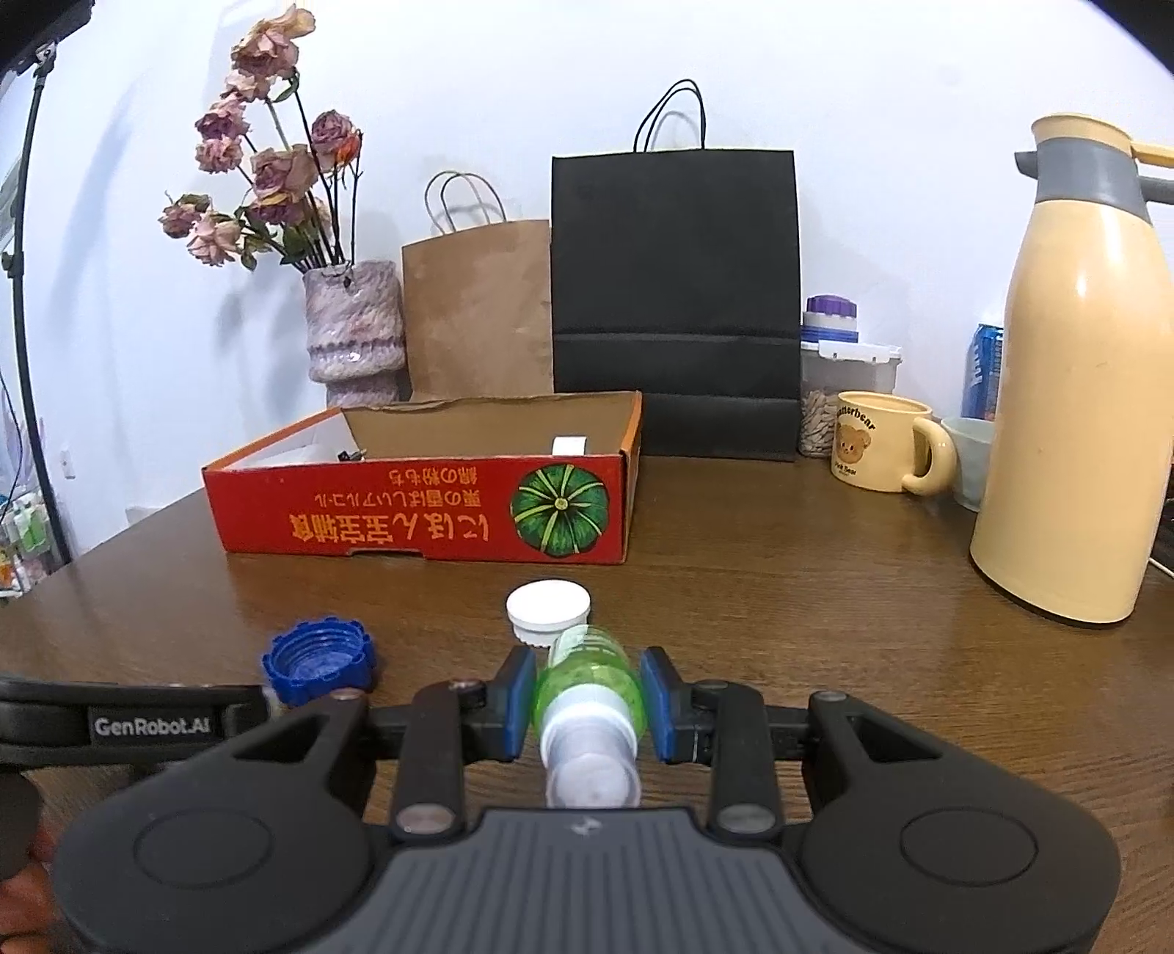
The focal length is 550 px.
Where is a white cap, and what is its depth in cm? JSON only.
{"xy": [544, 607], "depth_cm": 26.7}
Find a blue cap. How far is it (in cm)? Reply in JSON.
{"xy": [320, 657], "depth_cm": 23.3}
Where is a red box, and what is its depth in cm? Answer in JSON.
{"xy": [467, 478], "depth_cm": 32.5}
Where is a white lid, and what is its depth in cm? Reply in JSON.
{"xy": [829, 349], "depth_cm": 48.8}
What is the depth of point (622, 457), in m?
0.31
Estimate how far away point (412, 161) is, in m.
0.60
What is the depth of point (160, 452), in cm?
92.3
